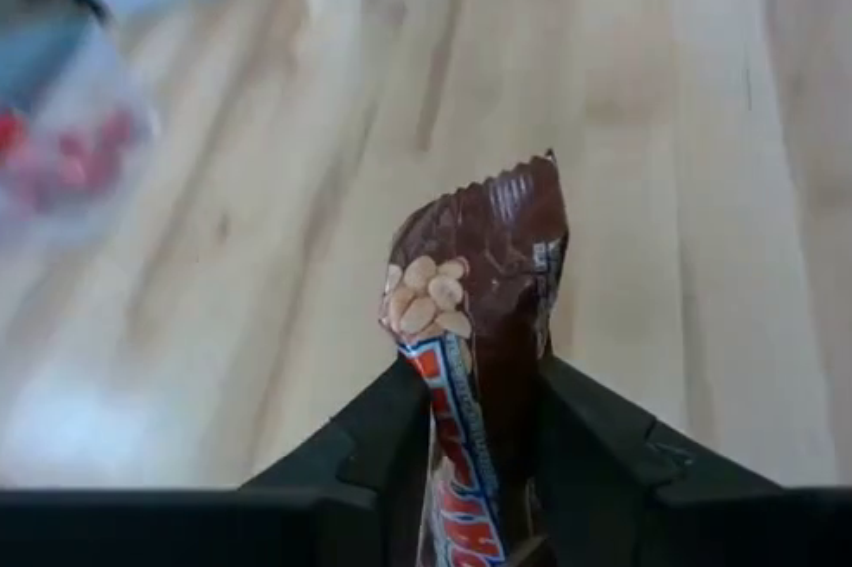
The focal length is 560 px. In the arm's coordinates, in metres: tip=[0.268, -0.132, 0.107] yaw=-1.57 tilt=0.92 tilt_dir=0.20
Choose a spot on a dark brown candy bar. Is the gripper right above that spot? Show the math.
Dark brown candy bar: at (476, 287)
Where the gripper would land: (476, 372)
Error right in the image ≈ 0.004 m
Error up in the image ≈ 0.006 m
Image right, in the arm's axes = (cos(yaw), sin(yaw)) = (cos(-1.57), sin(-1.57)) = (0.001, -1.000)
Image up, in the arm's axes = (-sin(yaw), cos(yaw)) = (1.000, 0.001)
Move = error right × image right + error up × image up = 0.004 × (0.001, -1.000) + 0.006 × (1.000, 0.001) = (0.006, -0.004) m
Goal = tip + move = (0.268, -0.132) + (0.006, -0.004) = (0.274, -0.136) m
Length of the move = √(0.006² + (-0.004)²) = 0.007 m
Lined up (within 0.02 m)? 0.007 < 0.02, so yes
